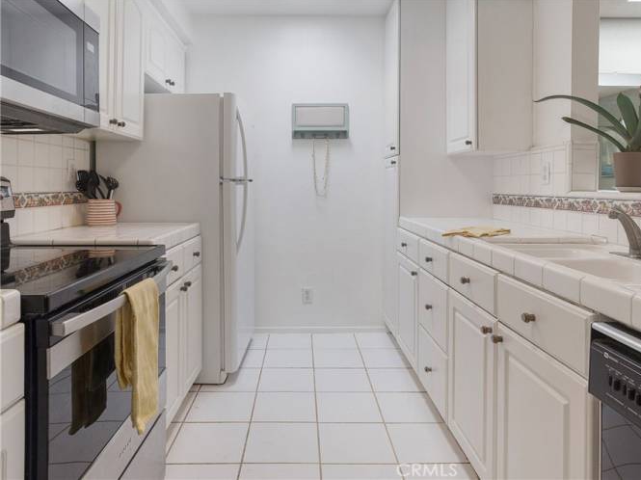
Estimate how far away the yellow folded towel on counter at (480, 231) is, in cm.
233.2
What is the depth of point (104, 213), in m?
2.828
